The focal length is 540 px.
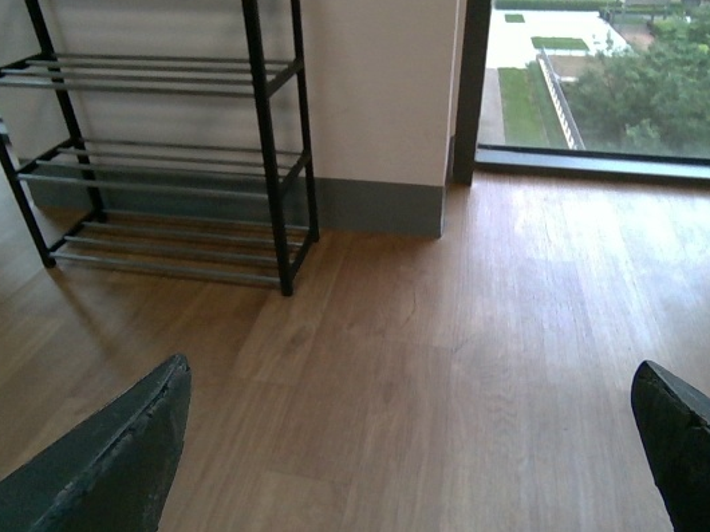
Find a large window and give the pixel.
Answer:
[636,47]

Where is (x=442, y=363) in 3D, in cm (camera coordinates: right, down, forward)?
(13.4, 14.9, 81.2)

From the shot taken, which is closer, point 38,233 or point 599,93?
point 38,233

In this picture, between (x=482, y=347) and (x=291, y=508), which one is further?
(x=482, y=347)

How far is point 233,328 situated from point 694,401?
2.774 feet

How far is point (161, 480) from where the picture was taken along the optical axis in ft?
0.29

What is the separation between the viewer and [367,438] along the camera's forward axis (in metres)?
0.70

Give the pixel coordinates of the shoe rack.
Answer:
(153, 114)

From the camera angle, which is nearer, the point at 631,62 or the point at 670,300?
the point at 670,300

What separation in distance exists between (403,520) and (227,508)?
0.676ft

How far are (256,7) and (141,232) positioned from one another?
64.0 cm

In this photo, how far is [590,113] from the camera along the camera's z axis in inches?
52.75

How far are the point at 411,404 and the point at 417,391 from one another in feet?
0.08

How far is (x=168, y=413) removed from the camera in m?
0.09

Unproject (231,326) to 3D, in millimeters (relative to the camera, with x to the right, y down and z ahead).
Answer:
(-205, 100, 893)

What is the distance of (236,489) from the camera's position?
0.65 m

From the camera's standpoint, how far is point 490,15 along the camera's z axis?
1128mm

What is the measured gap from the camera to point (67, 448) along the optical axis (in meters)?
0.07

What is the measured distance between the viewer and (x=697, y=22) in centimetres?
119.2
